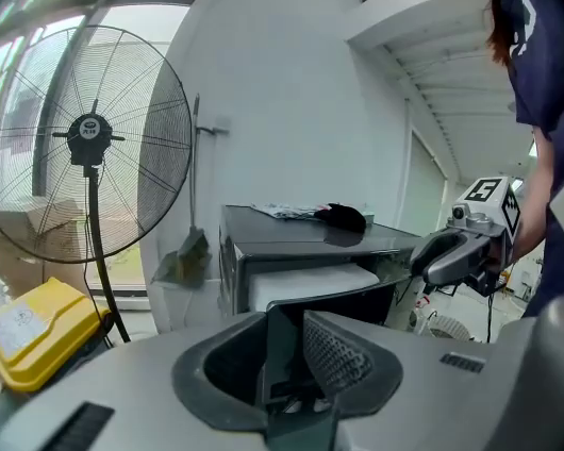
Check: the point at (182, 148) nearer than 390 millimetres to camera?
no
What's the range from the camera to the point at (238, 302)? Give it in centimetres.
16.6 centimetres
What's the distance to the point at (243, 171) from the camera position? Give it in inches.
33.5 inches
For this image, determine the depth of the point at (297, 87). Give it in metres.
0.876 metres
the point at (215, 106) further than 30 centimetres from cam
yes
